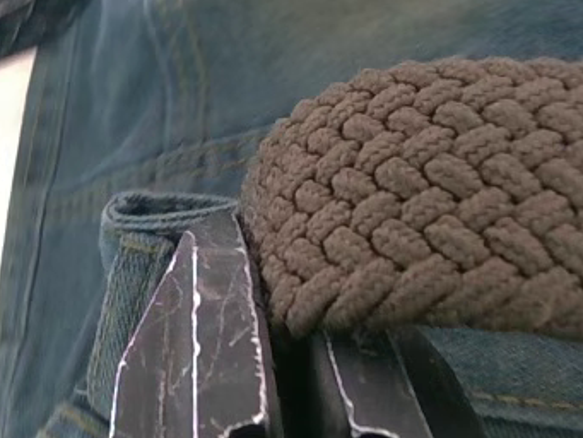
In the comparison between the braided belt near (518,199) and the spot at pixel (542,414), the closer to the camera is the braided belt near (518,199).
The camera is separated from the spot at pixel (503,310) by 0.064 m.
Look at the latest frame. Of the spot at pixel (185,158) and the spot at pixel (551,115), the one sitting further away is the spot at pixel (185,158).
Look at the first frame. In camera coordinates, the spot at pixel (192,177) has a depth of 0.203 m.
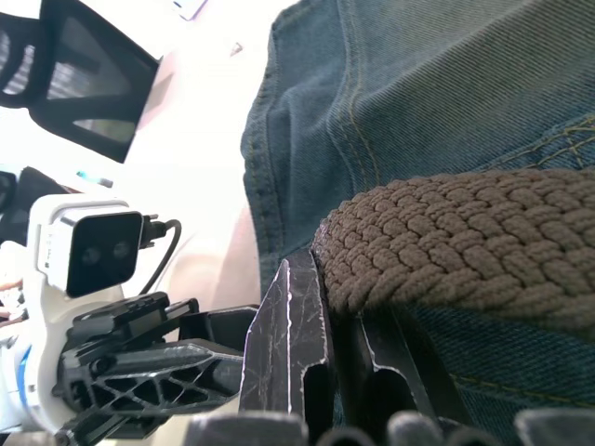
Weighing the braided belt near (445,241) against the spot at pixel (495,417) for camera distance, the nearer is the braided belt near (445,241).
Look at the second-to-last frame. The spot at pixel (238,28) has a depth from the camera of 0.216 m.
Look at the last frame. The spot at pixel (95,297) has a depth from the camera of 0.183 m.
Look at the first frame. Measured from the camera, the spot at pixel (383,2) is 0.198 m away.
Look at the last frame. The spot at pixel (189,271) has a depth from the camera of 0.279 m.
